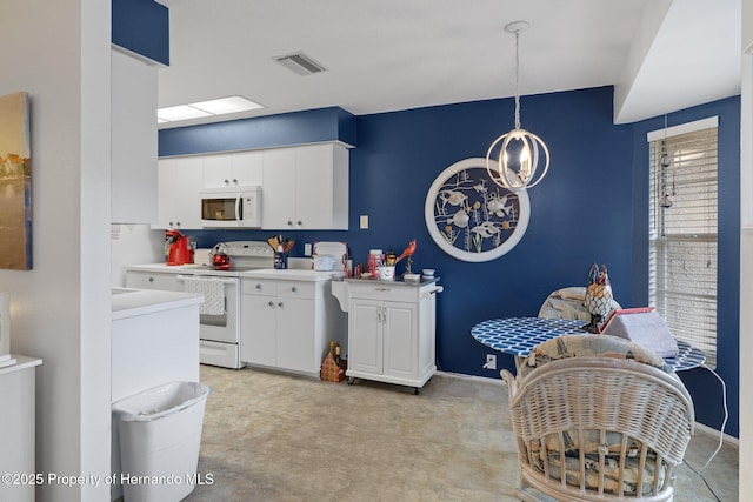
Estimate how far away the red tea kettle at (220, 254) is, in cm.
453.5
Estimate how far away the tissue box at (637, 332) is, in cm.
190.7
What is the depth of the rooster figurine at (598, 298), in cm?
217.4
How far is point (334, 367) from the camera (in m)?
3.79
